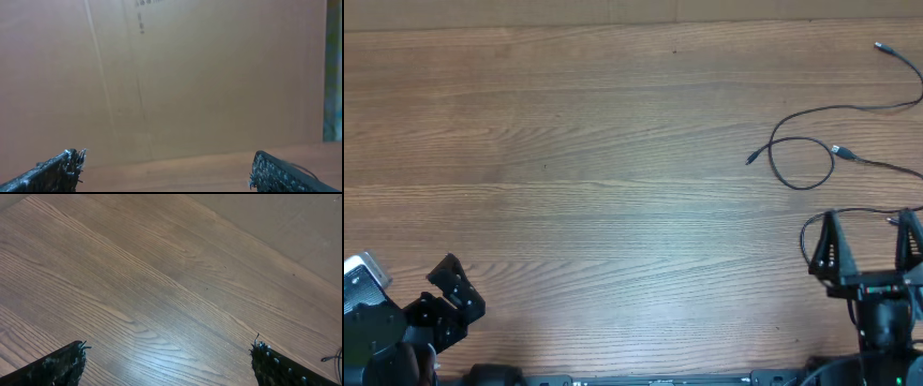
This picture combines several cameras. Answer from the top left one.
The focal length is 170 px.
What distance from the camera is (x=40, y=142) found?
772 mm

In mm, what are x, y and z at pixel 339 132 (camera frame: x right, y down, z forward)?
(641, 139, 649)

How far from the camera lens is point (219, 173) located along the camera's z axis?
0.58m

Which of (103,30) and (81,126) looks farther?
(81,126)

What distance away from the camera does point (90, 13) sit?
65.0 cm

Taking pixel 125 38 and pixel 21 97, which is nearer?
pixel 125 38

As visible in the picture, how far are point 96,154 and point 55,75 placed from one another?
374 millimetres

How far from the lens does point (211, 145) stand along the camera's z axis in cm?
69.9

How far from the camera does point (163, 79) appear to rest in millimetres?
670

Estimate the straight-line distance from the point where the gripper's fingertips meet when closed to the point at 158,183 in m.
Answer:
0.56

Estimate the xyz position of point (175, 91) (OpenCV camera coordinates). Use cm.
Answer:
(2.1, -1.4, 67.4)

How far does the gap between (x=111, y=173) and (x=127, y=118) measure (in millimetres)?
226

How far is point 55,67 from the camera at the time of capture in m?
0.70

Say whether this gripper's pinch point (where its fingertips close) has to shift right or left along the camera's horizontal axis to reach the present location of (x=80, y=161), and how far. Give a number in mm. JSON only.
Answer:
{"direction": "left", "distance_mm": 48}

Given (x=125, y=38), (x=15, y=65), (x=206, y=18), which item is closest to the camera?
(x=206, y=18)

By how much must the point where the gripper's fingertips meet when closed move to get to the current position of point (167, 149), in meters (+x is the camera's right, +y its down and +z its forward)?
(-0.008, 0.189, 0.625)

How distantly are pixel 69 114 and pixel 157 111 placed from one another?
0.38 meters

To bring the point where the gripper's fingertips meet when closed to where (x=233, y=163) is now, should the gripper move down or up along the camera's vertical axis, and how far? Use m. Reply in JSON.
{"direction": "down", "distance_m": 0.209}

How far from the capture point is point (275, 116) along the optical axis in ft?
2.14

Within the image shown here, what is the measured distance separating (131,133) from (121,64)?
0.28m

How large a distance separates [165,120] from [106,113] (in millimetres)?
248

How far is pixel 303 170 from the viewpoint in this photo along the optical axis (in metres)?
0.52

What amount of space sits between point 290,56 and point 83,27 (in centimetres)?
77.2

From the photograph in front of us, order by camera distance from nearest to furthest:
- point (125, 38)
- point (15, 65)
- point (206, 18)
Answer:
point (206, 18)
point (125, 38)
point (15, 65)

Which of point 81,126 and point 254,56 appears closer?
point 254,56

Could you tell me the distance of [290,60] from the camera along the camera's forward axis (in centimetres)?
61.2

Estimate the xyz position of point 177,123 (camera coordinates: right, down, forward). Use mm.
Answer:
(33, 111, 696)
